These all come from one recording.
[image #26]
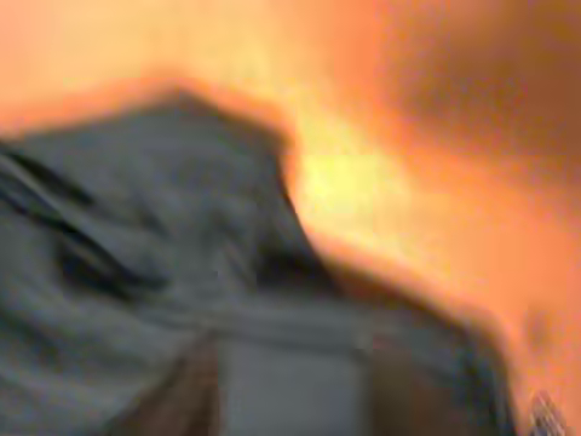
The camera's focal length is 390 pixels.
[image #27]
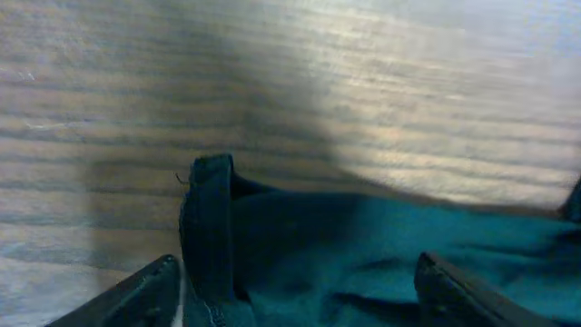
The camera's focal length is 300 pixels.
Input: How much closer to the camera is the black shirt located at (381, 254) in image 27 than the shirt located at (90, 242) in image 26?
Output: 0.109 meters
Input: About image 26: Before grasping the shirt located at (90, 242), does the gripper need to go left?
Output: yes
